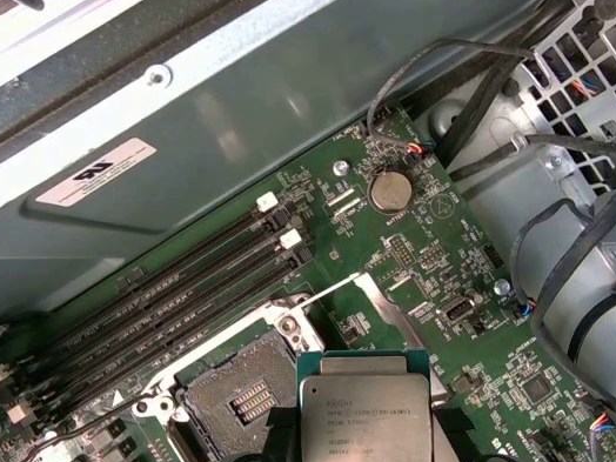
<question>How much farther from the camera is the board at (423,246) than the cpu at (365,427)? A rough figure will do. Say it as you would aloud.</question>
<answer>Nine centimetres</answer>
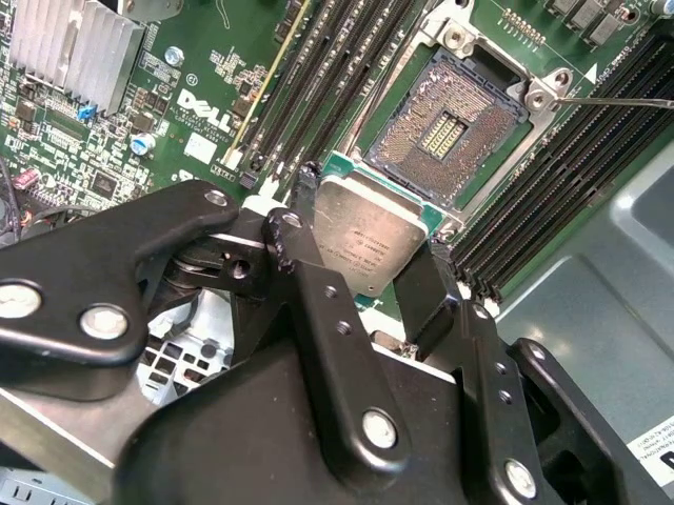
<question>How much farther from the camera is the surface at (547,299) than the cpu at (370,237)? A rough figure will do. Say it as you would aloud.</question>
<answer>Seven centimetres</answer>
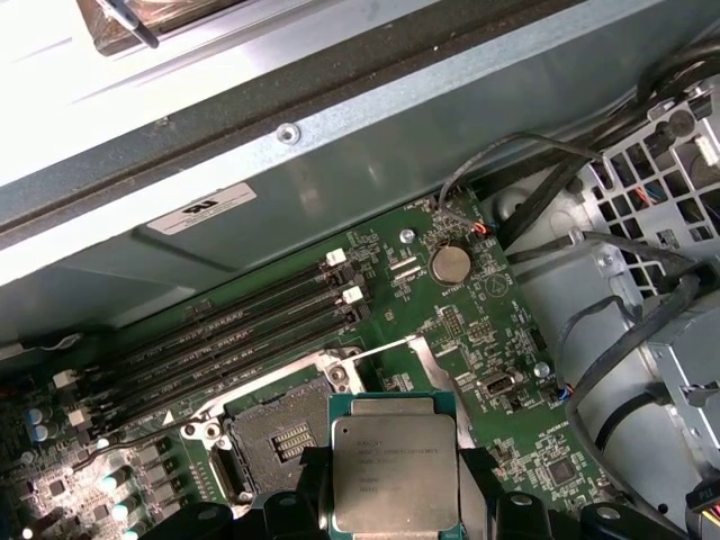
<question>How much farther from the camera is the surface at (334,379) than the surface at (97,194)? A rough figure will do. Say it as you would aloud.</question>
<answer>Fourteen centimetres</answer>
